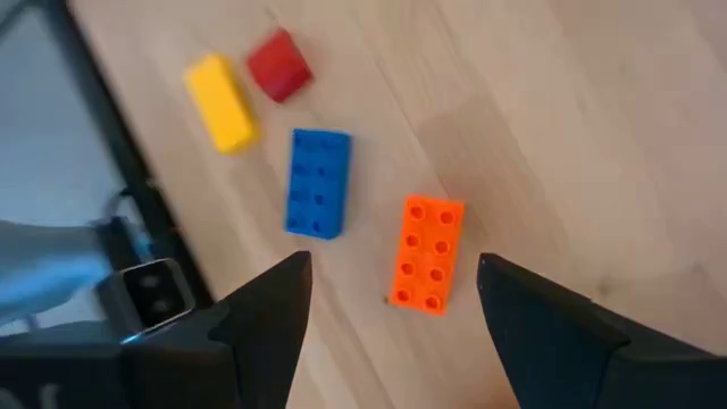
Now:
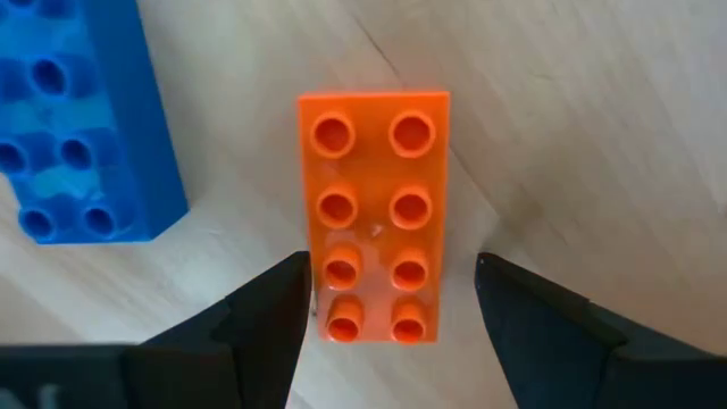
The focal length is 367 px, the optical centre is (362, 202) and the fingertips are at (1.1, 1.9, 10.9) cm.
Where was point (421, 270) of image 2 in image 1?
[441, 274]
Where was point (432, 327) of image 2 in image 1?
[442, 304]
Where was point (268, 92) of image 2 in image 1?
[395, 191]
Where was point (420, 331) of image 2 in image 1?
[436, 305]
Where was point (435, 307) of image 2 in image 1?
[444, 293]
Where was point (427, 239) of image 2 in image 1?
[446, 261]
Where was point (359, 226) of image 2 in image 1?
[419, 250]
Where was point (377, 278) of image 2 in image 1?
[422, 274]
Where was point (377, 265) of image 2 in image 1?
[423, 268]
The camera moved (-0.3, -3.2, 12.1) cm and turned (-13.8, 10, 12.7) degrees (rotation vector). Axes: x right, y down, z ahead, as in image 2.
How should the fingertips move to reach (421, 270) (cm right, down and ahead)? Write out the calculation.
Same point in image 1: (441, 274)
Lens distortion: small
Corrected for the turn = (441, 274) rotated by (13.8, -10, -12.7) degrees = (379, 173)
Disparity in y = 173 - 270 = -97 px
Pixels from centre = 173 - 202 = -29 px
Depth = (focal length · move down - pixels from centre · move ahead) / disparity = (367 · (-3.2) - (-29) · 12.1) / (-97) = (-1174.4 - (-350.9)) / (-97) = -823.5 / (-97) = 8.5 cm
Right of the camera = (x - centre x) · depth / focal length = (421 - 362) · 8.5 / 367 = 1.4 cm
Down from the camera = (y - centre y) · depth / focal length = (270 - 202) · 8.5 / 367 = 1.6 cm
From the fingertips = (right, down, depth) - fingertips = (1.4, 1.6, 8.5) - (1.1, 1.9, 10.9) = (0.3, -0.3, -2.4) cm
Would closing now pinch that exact spot? maybe
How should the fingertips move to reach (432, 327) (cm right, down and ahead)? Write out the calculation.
Same point in image 1: (442, 304)
Lens distortion: small
Corrected for the turn = (442, 304) rotated by (13.8, -10, -12.7) degrees = (385, 200)
Disparity in y = 200 - 327 = -127 px
Pixels from centre = 200 - 202 = -2 px
Depth = (focal length · move down - pixels from centre · move ahead) / disparity = (367 · (-3.2) - (-2) · 12.1) / (-127) = (-1174.4 - (-24.2)) / (-127) = -1150.2 / (-127) = 9.1 cm
Right of the camera = (x - centre x) · depth / focal length = (432 - 362) · 9.1 / 367 = 1.7 cm
Down from the camera = (y - centre y) · depth / focal length = (327 - 202) · 9.1 / 367 = 3.1 cm
From the fingertips = (right, down, depth) - fingertips = (1.7, 3.1, 9.1) - (1.1, 1.9, 10.9) = (0.6, 1.2, -1.8) cm
Would closing now pinch that exact spot? yes
